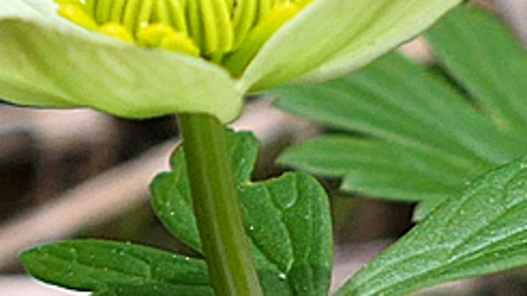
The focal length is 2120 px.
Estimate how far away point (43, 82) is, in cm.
11.9
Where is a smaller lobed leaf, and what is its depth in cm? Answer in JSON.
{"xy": [266, 224], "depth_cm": 14.1}
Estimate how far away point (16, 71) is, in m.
0.118
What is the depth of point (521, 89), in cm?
19.4
